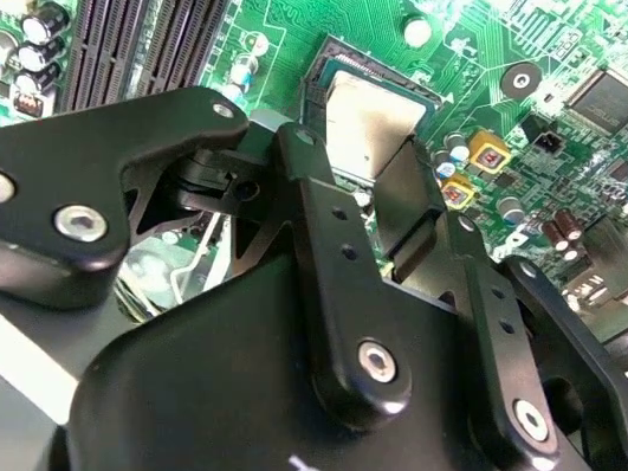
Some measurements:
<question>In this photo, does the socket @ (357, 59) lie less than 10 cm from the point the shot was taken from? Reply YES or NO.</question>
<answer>NO</answer>
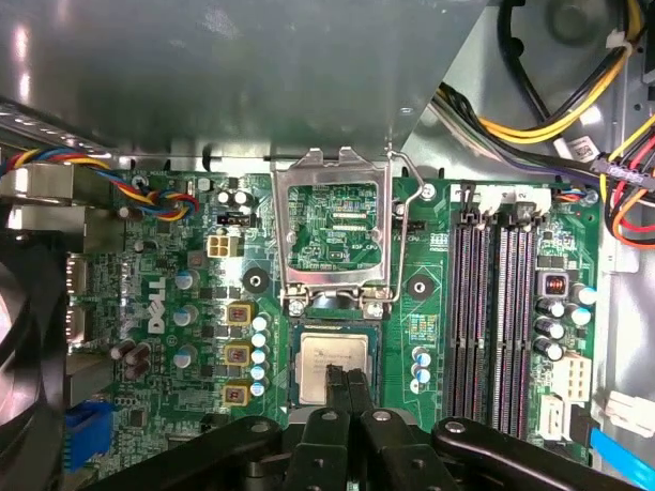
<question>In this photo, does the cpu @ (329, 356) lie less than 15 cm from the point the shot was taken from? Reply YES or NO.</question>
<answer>NO</answer>
